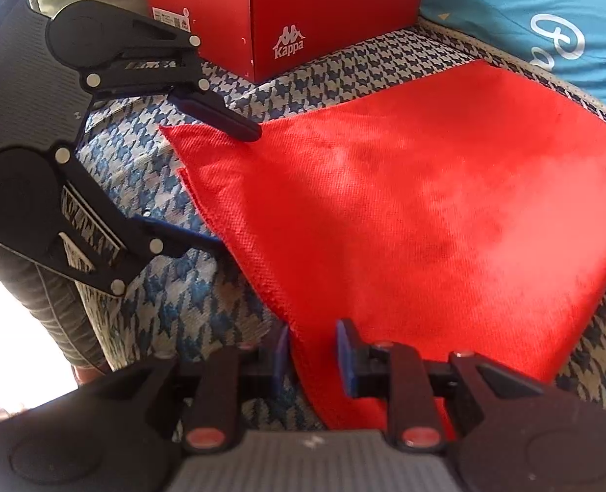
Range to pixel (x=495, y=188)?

Around 8.9 inches.

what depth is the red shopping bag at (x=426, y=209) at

Around 8.4 inches.

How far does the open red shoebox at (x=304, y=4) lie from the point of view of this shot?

Around 12.3 inches.

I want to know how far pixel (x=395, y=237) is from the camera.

Around 7.9 inches.

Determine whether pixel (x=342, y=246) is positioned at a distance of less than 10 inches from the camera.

Yes.

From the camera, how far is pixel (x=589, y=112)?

Around 10.9 inches.

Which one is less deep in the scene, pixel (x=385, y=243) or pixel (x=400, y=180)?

Pixel (x=385, y=243).

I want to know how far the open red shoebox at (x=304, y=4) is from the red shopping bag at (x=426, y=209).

Around 10.0 inches.

